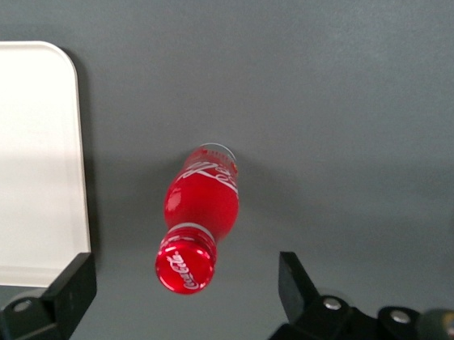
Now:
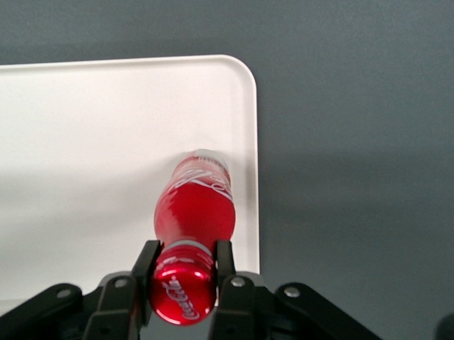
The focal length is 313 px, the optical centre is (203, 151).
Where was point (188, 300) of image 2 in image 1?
moved
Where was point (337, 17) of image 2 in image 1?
[167, 3]
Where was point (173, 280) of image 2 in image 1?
moved
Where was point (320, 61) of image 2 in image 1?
[149, 49]
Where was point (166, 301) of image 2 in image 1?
moved
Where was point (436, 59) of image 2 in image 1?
[278, 51]
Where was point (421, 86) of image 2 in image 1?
[262, 80]
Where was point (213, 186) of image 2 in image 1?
moved
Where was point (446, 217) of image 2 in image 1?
[295, 225]
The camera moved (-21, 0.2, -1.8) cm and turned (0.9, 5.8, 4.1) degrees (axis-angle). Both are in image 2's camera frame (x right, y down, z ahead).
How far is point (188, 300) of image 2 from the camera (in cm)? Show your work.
Same point in image 1: it moved, so can't triangulate
Estimated depth ≈ 12.5 cm
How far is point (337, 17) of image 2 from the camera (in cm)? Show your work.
Same point in image 1: (167, 3)
Lens distortion: small
With the camera's turn undone = (167, 3) rotated by (-0.9, -5.8, -4.1) degrees = (124, 10)
Shift in x = 124 - 337 = -213 px
Pixels from centre = 124 - 203 = -79 px
Depth = (focal length * move right - pixels from centre * move ahead) / shift = (313 * (-21) - (-79) * (-1.8)) / (-213) = (-6573 - 142.2) / (-213) = -6715.2 / (-213) = 31.5 cm
